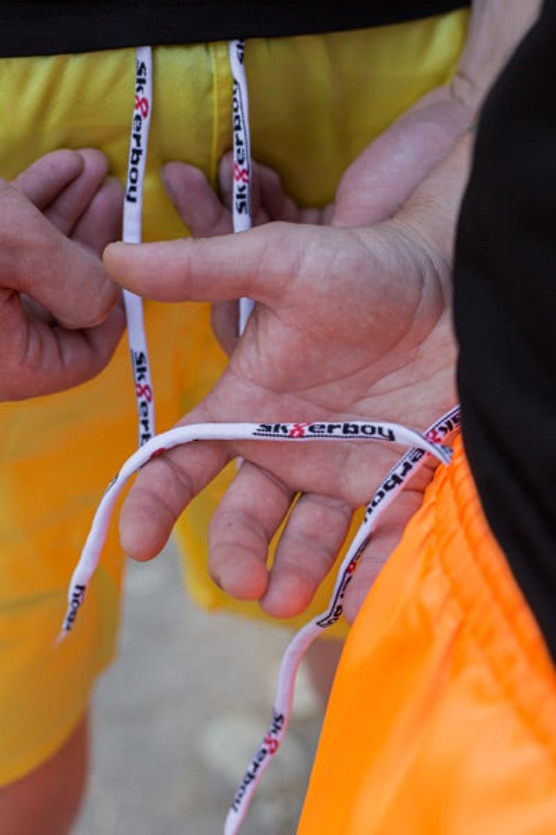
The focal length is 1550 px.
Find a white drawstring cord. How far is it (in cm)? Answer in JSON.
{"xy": [136, 238], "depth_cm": 59.2}
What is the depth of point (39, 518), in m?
0.64
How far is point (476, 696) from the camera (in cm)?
41.4
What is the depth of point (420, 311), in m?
0.58
